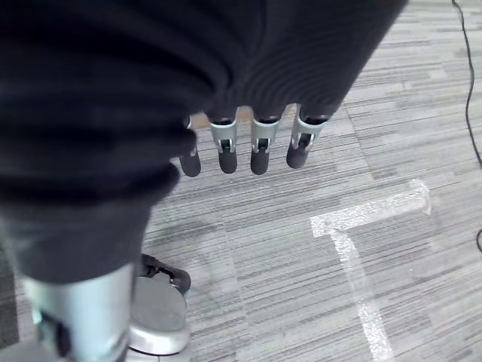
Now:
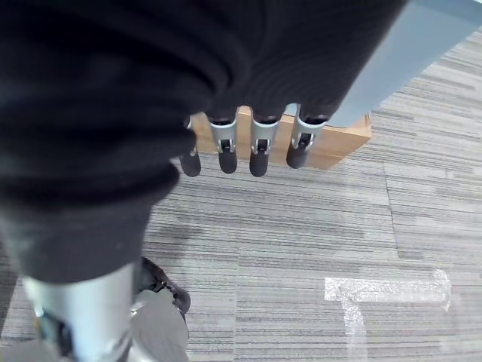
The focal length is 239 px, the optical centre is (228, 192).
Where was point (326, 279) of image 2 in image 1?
[311, 219]
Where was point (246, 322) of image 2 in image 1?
[248, 279]
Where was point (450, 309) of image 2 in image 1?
[432, 211]
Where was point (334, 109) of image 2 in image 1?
on the gripper
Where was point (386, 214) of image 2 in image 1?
[354, 142]
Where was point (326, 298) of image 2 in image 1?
[315, 235]
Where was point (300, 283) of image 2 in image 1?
[288, 229]
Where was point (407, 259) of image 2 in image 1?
[382, 178]
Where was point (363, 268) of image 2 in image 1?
[343, 198]
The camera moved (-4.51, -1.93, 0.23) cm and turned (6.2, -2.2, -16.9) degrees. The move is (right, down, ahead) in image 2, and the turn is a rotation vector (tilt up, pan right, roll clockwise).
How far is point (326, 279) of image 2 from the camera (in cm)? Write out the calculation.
In image 1: (311, 219)
Lens distortion: small
Without the rotation = (311, 219) rotated by (-6.2, 2.2, 16.9) degrees = (308, 271)
Parallax in x = 308 - 326 = -18 px
Pixels from centre = 308 - 228 = 80 px
Depth = (focal length * move right - pixels from centre * move ahead) / parallax = (239 * (-4.51) - 80 * 0.23) / (-18) = (-1077.89 - 18.4) / (-18) = -1096.29 / (-18) = 60.9 cm
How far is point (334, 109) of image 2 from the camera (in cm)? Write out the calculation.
In image 1: it moves with the camera, so can't triangulate
Depth by eye: about 11.3 cm
